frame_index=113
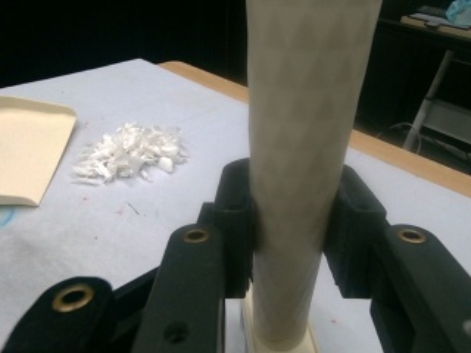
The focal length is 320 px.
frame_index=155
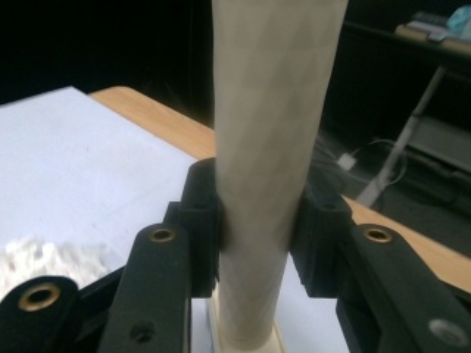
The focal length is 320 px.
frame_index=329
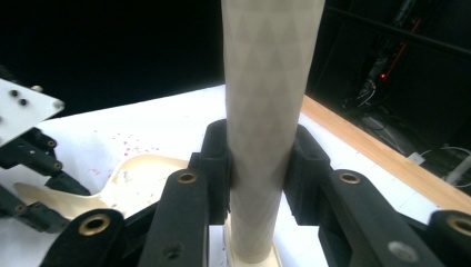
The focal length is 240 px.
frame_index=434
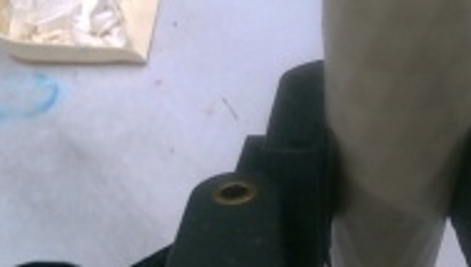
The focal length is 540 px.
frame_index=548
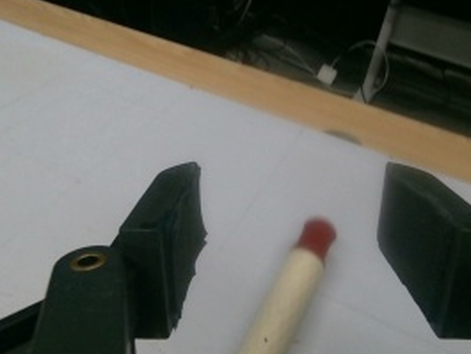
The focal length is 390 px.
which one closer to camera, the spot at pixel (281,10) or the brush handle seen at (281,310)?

The brush handle seen at (281,310).

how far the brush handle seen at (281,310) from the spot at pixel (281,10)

190.6 centimeters.

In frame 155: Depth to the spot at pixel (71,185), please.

33.2 centimeters.

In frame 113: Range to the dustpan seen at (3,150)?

39.7 centimeters.

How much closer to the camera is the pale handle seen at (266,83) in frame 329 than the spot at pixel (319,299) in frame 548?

16.1 centimeters.

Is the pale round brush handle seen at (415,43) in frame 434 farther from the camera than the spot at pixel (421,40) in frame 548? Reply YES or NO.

NO.

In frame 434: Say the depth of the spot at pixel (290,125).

8.4 centimeters.

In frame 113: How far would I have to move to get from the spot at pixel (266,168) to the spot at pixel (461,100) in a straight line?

171.3 centimeters.

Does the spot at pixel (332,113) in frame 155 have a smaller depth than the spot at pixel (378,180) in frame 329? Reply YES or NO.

NO.

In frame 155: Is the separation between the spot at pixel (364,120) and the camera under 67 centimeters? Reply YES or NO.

NO.

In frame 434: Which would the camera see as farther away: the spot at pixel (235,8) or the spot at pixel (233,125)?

The spot at pixel (235,8).

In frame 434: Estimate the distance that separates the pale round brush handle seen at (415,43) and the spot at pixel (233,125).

27.9 centimeters.

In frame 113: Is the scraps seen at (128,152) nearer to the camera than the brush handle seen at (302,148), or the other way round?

The brush handle.

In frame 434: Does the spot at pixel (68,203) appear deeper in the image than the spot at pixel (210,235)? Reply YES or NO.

YES.

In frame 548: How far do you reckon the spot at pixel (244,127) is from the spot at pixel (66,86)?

17.8 centimeters.

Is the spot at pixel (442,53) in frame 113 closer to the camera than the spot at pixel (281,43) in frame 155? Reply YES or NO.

NO.

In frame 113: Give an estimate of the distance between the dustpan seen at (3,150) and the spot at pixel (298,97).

44.0 centimeters.

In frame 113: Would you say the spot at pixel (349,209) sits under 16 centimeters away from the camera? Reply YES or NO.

YES.

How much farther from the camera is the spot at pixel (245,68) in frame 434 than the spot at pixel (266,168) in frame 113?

30.2 centimeters.

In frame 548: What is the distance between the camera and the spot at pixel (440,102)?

163.8 centimeters.

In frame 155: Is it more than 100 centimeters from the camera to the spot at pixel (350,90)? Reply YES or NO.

YES.

